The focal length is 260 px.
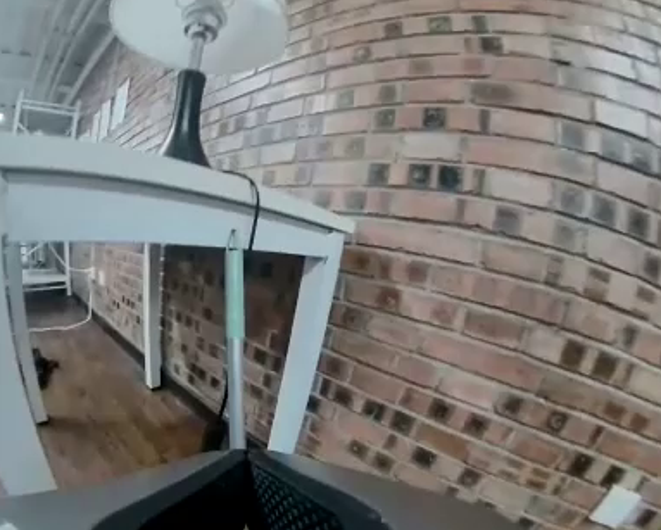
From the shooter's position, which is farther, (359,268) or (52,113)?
(52,113)

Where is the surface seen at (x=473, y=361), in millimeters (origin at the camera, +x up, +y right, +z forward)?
(-167, 279, 474)

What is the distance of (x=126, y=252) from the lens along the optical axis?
42.87 inches

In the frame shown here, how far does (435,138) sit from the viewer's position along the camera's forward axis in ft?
1.707

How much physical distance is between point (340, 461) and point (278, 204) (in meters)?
0.625

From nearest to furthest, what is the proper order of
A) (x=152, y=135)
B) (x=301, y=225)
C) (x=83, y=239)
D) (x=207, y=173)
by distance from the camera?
1. (x=83, y=239)
2. (x=207, y=173)
3. (x=301, y=225)
4. (x=152, y=135)

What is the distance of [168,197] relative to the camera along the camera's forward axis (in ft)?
0.668

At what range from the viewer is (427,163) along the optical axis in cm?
52.8

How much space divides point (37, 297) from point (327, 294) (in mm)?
2916

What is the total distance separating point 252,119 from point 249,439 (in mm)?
994

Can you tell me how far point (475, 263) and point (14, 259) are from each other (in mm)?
1155

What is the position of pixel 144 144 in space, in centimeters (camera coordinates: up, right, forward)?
(63.0, -82.5, 101.9)

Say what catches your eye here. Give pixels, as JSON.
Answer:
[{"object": "pole", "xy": [232, 354]}]

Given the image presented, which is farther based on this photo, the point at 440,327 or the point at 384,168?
the point at 384,168

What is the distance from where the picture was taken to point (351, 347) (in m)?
0.578

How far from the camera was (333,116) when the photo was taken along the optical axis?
0.614m

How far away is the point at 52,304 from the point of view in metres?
1.435

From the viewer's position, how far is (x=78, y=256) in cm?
159.2
